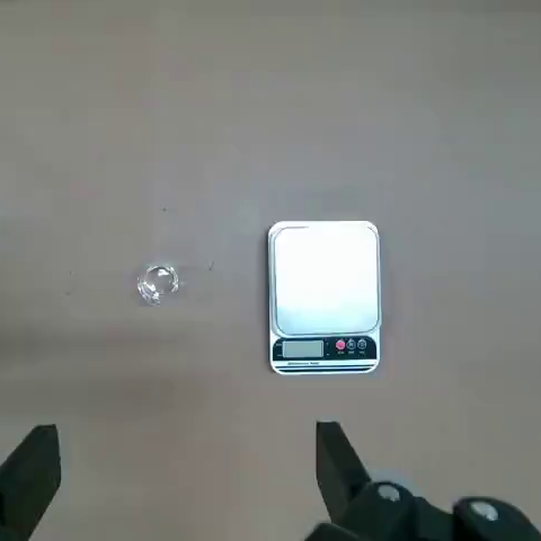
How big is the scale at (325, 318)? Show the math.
Actual size: about 19.9 cm
Opposite edges: (323, 222), (325, 373)
Size in pixels = sqrt((325 - 323)^2 + (373 - 222)^2) = 151 px
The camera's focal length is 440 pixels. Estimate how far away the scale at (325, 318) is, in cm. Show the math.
Depth = focal length * actual size / size in pixels = 440 * 19.9 / 151 = 58.0 cm
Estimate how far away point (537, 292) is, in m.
0.600
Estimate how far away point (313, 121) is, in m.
0.593
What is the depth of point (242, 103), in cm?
59.1
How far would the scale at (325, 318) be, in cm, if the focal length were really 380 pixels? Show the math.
Depth = focal length * actual size / size in pixels = 380 * 19.9 / 151 = 50.1 cm
